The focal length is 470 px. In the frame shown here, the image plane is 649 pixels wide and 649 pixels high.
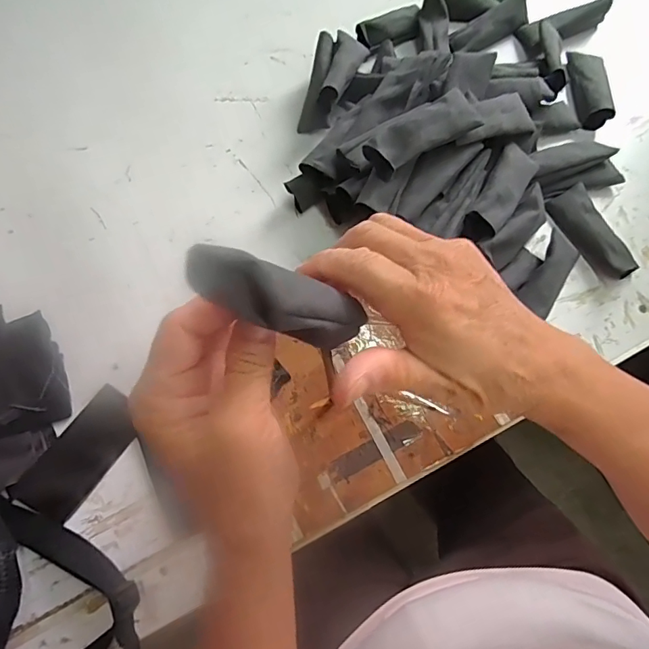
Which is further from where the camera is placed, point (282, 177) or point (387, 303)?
point (282, 177)

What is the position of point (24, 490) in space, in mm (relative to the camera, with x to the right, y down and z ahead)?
(-258, 143, 400)

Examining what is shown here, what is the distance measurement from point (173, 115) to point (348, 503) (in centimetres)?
47.0

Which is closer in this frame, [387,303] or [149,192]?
[387,303]

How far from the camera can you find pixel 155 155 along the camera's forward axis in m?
0.528

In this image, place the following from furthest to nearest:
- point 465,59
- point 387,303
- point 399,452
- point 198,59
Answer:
1. point 198,59
2. point 465,59
3. point 399,452
4. point 387,303

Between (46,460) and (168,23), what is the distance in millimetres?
564

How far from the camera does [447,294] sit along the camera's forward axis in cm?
19.1

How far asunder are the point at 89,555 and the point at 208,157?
16.06 inches

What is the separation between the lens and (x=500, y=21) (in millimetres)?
547

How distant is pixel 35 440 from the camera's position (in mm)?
417

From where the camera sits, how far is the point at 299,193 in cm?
47.7

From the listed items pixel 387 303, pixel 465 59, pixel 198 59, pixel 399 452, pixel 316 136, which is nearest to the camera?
pixel 387 303

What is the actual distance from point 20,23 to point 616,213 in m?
0.788

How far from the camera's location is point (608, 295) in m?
0.453

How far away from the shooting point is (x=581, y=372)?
0.218 meters

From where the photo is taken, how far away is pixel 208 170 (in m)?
0.519

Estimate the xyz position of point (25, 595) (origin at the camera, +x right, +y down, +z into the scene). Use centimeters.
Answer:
(-24.3, 22.0, 37.8)

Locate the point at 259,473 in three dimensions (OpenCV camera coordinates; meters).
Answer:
(-0.026, 0.059, 0.184)

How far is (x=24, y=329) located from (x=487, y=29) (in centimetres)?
60.3

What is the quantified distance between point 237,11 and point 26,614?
0.700m

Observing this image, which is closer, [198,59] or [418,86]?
[418,86]

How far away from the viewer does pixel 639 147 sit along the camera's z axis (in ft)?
1.692
